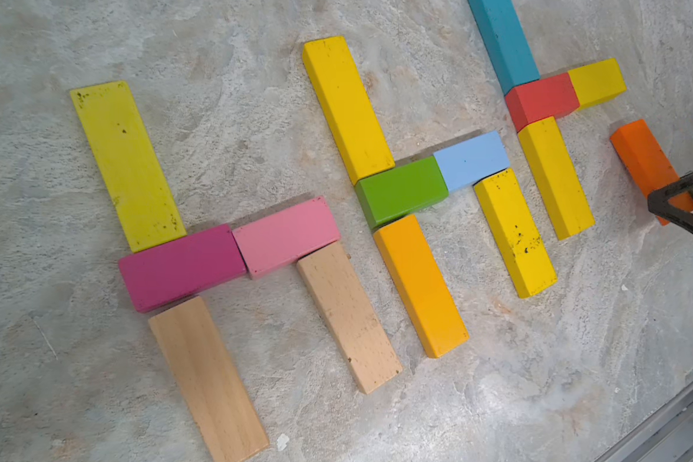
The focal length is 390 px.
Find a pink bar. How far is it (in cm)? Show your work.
Pixel: (286, 234)
Endpoints: (241, 254), (333, 216)
Apparent size = sqrt((333 - 241)^2 + (254 - 216)^2) = 100 px
Physical size: about 6.0 cm
Distance from the camera = focal length * physical size / apparent size = 390 * 6.0 / 100 = 23.4 cm
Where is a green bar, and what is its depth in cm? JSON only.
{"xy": [400, 191], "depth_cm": 27.4}
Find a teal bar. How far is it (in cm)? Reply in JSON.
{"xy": [500, 29], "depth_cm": 31.9}
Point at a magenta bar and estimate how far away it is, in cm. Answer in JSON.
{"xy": [181, 268], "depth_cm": 22.2}
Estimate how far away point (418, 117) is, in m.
0.292
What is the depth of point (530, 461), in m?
0.293
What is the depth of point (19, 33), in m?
0.212
